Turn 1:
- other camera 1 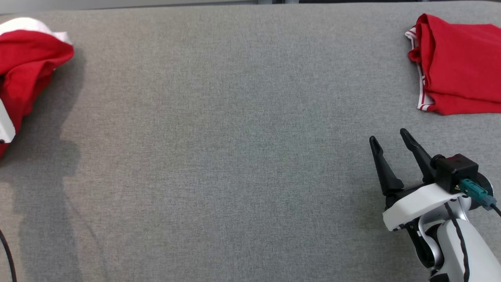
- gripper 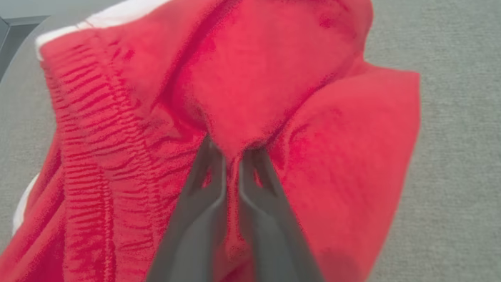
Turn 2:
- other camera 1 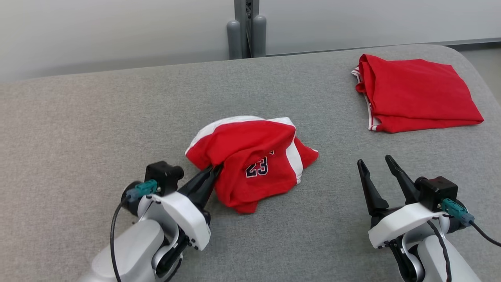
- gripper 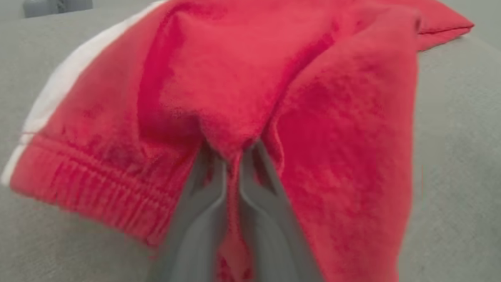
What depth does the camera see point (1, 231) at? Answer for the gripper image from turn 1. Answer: Roughly 212 mm.
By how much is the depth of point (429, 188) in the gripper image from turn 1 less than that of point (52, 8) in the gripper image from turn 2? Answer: 396 mm.
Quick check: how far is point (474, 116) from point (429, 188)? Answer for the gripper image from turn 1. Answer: Roughly 54 mm.
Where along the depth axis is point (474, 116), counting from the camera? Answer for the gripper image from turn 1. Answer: Roughly 202 mm.
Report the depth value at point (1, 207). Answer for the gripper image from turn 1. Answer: Roughly 220 mm.
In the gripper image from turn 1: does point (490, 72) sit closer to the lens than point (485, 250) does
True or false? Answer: False.
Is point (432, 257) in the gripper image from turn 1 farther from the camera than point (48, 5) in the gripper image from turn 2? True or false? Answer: False.
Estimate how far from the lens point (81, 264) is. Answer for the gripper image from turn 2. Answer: Roughly 161 mm.
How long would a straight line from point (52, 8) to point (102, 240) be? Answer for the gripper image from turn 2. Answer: Roughly 567 mm.
